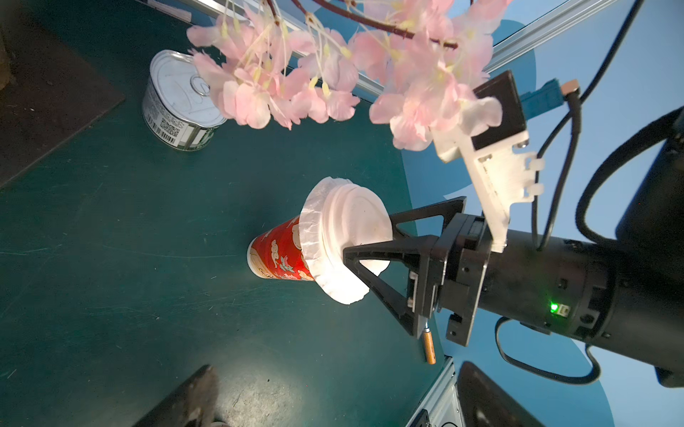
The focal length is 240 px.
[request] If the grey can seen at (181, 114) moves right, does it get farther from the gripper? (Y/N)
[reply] N
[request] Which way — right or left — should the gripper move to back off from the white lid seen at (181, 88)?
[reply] right
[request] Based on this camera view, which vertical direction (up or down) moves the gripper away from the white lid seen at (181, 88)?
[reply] down
